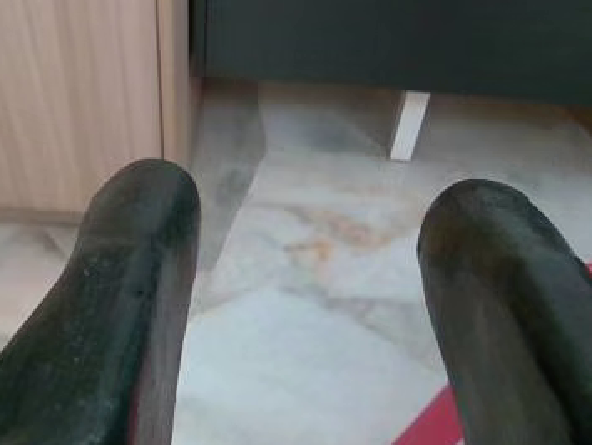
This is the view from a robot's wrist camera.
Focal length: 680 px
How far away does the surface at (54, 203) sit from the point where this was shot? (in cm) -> 93.7
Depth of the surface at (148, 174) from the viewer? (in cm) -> 9.6
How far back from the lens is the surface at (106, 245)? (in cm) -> 7.5
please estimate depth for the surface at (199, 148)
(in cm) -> 119.9
